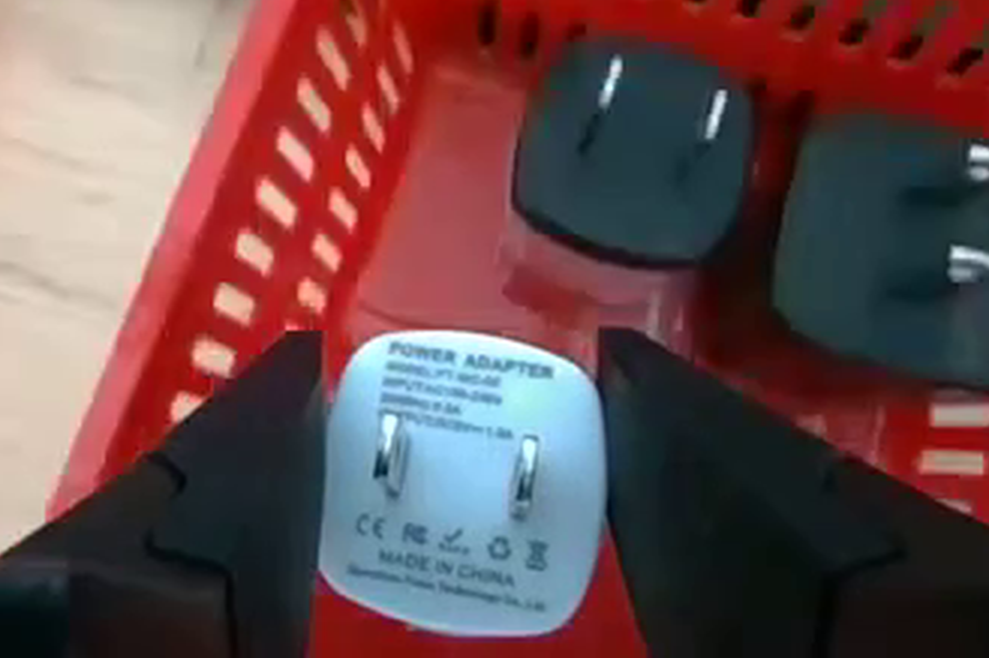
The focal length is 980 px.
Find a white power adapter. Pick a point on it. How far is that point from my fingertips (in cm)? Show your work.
Where the fingertips would meet: pixel (458, 371), depth ≈ 10.9 cm
White power adapter: pixel (455, 476), depth ≈ 9.2 cm
Forward = object depth - fingertip depth = 9.2 - 10.9 = -1.7 cm
Right of the fingertips ≈ -0.2 cm
Down from the fingertips ≈ 0.7 cm
Distance = √(forward² + right² + down²) = √((-1.7)² + (-0.2)² + 0.7²) = 1.8 cm
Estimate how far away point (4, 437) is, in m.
0.159
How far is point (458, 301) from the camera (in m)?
0.155
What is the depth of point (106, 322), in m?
0.162
